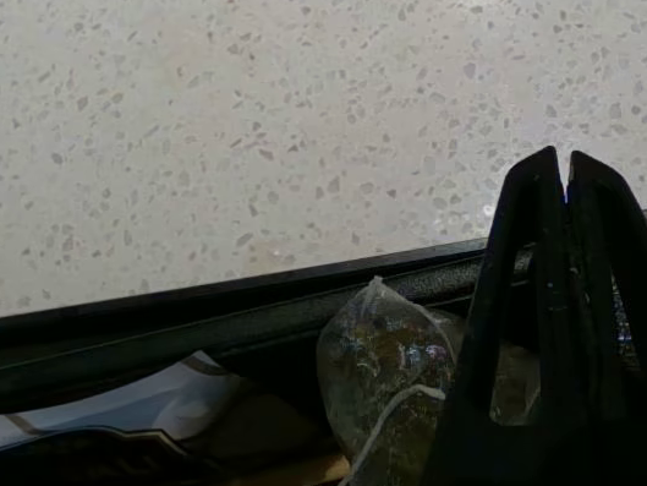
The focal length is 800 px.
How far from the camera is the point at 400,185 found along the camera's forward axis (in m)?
0.26

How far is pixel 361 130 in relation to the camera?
0.863 ft

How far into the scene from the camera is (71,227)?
0.953ft

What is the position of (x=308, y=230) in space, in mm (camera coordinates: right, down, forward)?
(-3, -4, 262)

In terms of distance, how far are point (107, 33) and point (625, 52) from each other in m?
0.18

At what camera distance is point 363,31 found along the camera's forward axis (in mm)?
270

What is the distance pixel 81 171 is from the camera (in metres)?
0.29

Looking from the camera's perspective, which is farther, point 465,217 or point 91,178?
point 91,178

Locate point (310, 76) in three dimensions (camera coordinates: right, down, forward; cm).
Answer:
(-0.3, -5.6, 27.3)

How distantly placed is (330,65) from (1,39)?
0.409 ft

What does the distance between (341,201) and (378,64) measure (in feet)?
0.16

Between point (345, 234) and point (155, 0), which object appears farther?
point (155, 0)

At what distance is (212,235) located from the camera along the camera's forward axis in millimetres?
272

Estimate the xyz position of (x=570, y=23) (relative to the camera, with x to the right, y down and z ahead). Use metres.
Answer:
(0.080, -0.072, 0.249)

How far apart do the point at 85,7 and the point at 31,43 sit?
23mm

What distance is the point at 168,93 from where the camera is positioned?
0.946ft

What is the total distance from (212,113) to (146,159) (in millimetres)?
27

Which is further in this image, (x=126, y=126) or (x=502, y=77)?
(x=126, y=126)

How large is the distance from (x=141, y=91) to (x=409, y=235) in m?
0.11

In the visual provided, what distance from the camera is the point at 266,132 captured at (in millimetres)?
274

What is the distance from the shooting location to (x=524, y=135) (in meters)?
0.24
